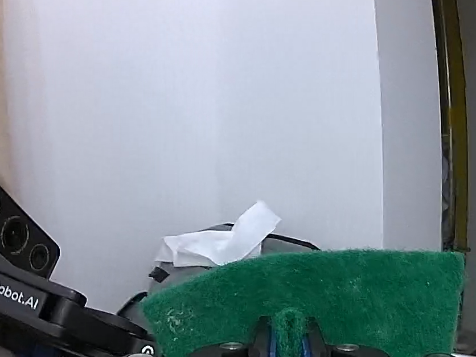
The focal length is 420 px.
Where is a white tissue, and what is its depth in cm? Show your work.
Pixel: (209, 246)
Edges: (170, 262), (279, 220)
Size in the image = √((279 − 170)² + (262 − 220)²) = 117 px
Physical size ≈ 21.8 cm
Depth = focal length × physical size / size in the image = 420 × 21.8 / 117 = 78.3 cm
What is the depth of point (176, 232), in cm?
92.8
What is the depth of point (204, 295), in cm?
14.0
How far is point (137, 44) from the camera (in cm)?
80.1
